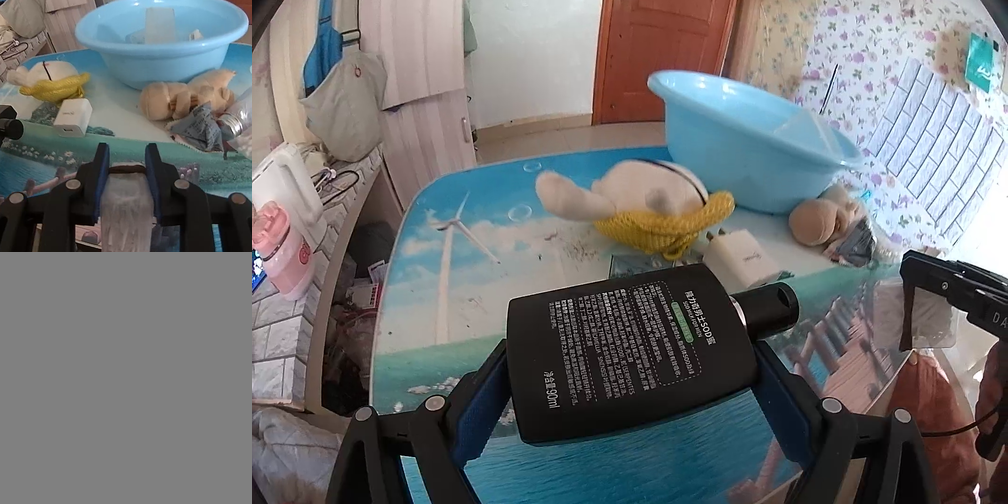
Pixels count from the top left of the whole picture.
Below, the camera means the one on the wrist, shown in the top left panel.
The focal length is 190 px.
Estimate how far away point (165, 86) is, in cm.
20.3
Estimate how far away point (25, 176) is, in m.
0.195
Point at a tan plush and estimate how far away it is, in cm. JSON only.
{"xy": [185, 94], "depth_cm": 19.1}
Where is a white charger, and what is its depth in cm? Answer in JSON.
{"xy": [73, 117], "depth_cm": 22.0}
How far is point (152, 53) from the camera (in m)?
0.169
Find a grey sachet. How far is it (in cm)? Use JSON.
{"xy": [201, 131], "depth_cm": 17.0}
